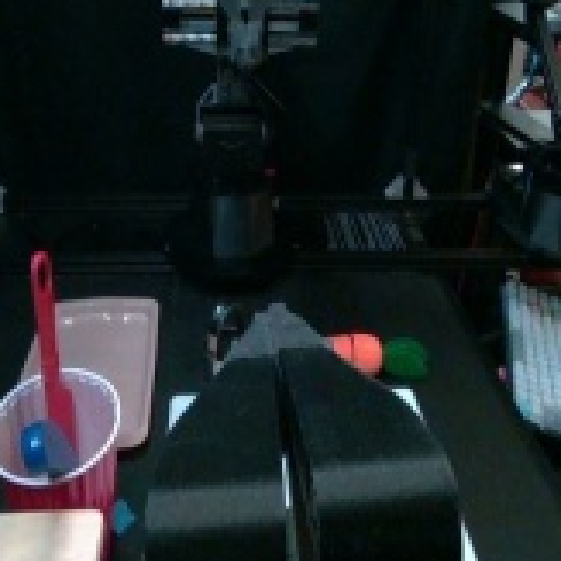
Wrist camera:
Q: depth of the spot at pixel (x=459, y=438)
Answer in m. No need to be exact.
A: Around 0.57 m
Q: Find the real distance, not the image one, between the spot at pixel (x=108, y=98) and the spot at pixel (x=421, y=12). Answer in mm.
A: Around 554 mm
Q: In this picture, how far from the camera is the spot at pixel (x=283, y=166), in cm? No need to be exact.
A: Around 99 cm
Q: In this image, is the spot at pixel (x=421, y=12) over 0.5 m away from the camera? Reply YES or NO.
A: YES
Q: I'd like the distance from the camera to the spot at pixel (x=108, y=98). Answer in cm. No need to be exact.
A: Around 92 cm
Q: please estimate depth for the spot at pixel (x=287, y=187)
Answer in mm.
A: Around 1009 mm
